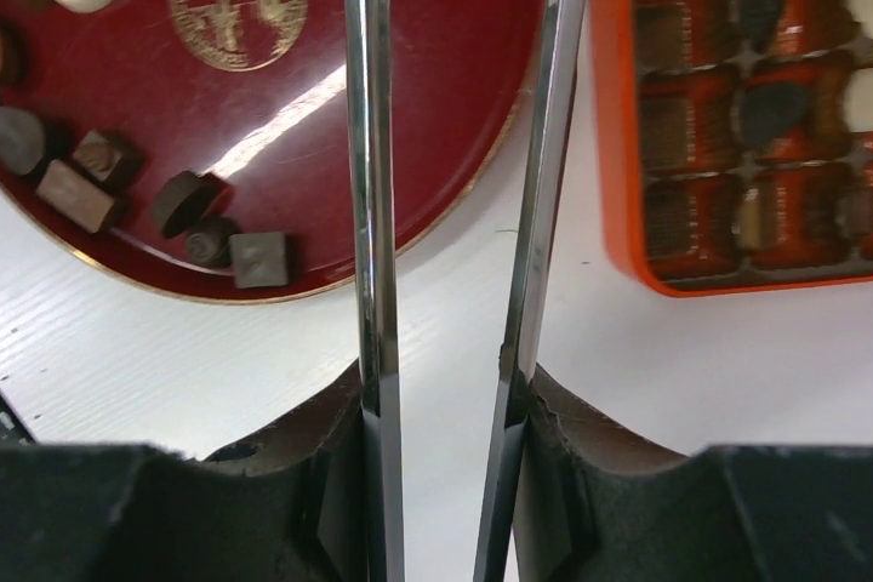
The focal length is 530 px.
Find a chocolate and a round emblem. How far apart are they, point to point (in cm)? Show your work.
Chocolate: at (69, 193), depth ≈ 26.4 cm
Round emblem: at (237, 33), depth ≈ 25.9 cm
Gap in the image plane ≈ 11.8 cm
Depth gap = 26.4 - 25.9 = 0.5 cm
Straight-line distance = √(gap in the image plane² + depth gap²) = √(11.8² + 0.5²) = 11.8 cm
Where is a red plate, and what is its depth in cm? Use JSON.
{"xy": [216, 81], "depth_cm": 26.4}
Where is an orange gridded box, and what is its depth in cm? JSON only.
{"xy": [783, 106], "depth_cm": 22.0}
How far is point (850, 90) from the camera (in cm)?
21.3
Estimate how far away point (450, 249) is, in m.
0.274
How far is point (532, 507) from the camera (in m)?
0.093
